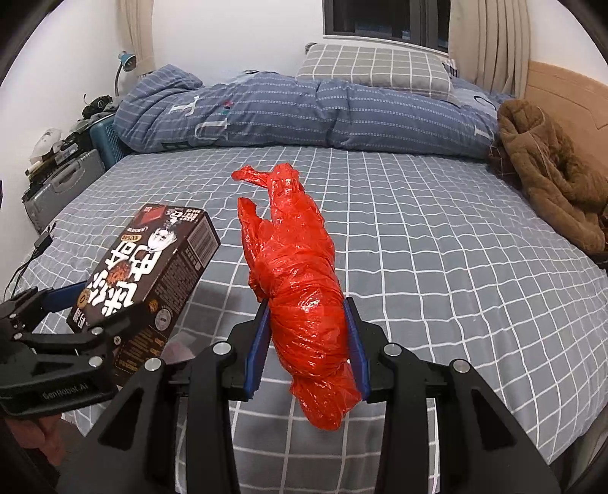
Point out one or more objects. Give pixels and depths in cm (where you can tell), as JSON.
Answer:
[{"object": "bed", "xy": [456, 247], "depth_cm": 33.0}, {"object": "window", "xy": [384, 19]}, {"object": "red plastic bag", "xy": [304, 300], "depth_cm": 10.2}]

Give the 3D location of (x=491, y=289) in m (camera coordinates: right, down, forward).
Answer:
(0.264, 0.060, 0.263)

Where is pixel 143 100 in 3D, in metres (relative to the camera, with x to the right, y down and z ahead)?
(-0.737, -0.652, 0.685)

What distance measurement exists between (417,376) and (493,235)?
0.432 m

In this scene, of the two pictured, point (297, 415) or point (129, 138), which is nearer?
point (297, 415)

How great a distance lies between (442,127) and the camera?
0.593 m

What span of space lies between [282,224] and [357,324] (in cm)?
6.9

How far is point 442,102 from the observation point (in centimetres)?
59.3

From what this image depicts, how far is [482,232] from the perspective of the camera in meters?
0.353

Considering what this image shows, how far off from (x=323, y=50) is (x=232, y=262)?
3.247 feet

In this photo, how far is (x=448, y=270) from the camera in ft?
0.973

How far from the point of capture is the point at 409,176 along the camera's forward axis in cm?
54.8

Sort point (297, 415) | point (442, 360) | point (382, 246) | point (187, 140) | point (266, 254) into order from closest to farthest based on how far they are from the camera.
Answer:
1. point (266, 254)
2. point (297, 415)
3. point (442, 360)
4. point (382, 246)
5. point (187, 140)

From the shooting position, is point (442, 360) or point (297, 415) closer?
point (297, 415)

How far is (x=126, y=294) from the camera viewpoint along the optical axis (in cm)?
12.7

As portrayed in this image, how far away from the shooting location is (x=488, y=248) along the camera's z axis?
0.319 meters

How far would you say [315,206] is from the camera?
0.147m

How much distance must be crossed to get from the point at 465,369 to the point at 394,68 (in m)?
0.956
